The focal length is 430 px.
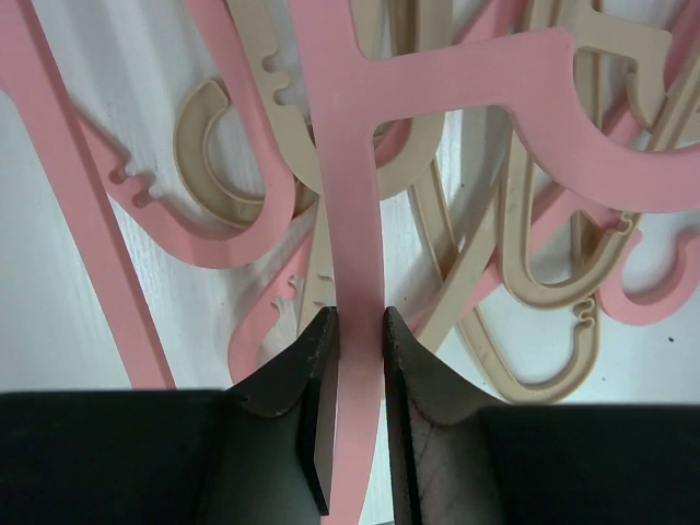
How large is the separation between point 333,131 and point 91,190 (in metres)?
0.089

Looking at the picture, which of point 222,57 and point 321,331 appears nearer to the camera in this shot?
point 321,331

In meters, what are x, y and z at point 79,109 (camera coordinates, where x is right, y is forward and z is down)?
(-0.129, 0.198, -0.072)

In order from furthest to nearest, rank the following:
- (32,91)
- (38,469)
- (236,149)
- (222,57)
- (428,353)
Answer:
(236,149) → (222,57) → (32,91) → (428,353) → (38,469)

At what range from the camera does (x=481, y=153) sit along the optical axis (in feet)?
0.765

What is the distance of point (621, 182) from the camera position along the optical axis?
0.112 metres

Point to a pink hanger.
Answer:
(356, 219)

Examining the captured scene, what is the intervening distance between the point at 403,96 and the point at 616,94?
7.22 inches

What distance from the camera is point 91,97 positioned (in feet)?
0.645

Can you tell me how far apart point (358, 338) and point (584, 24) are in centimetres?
18.7

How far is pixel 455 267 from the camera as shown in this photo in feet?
0.774

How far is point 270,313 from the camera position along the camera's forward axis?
8.98 inches

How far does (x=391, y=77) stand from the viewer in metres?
0.111

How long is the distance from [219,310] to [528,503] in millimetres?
229

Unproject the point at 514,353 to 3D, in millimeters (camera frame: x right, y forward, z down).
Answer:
(107, 286, 61)

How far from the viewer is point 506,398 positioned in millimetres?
292

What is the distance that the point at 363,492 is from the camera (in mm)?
170

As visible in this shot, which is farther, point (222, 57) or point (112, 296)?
point (222, 57)
